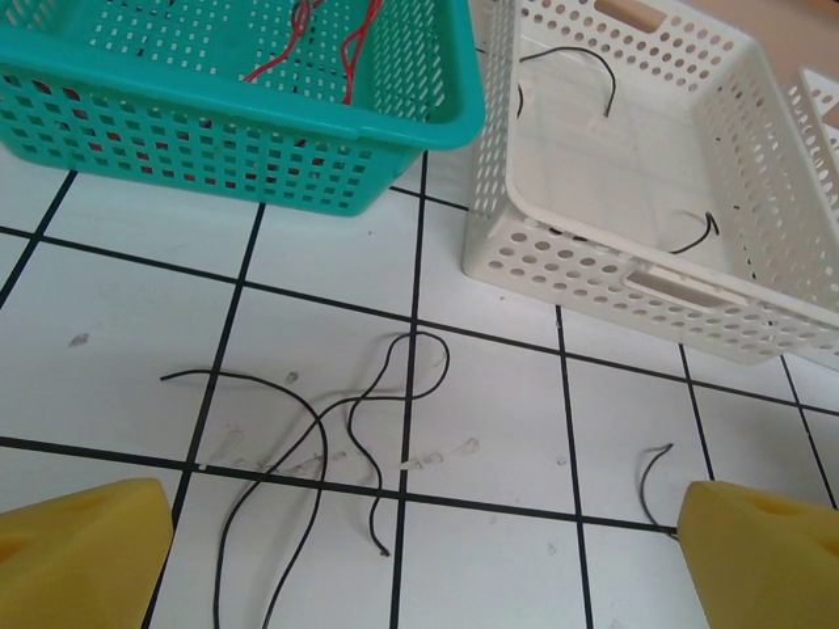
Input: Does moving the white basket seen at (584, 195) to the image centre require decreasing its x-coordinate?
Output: yes
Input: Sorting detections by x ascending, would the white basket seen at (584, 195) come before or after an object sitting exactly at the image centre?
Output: after
